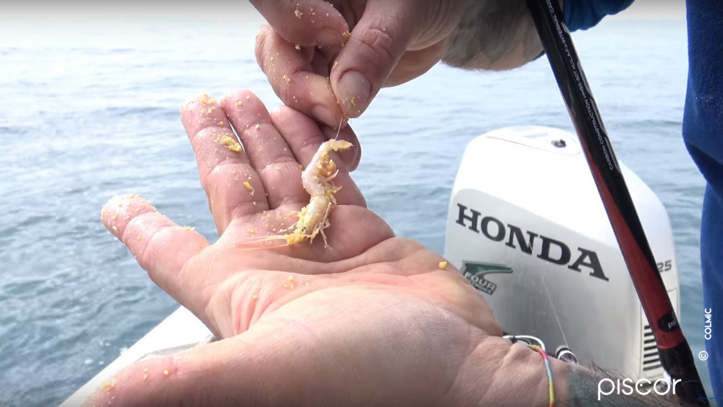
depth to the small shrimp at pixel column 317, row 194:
0.36 meters
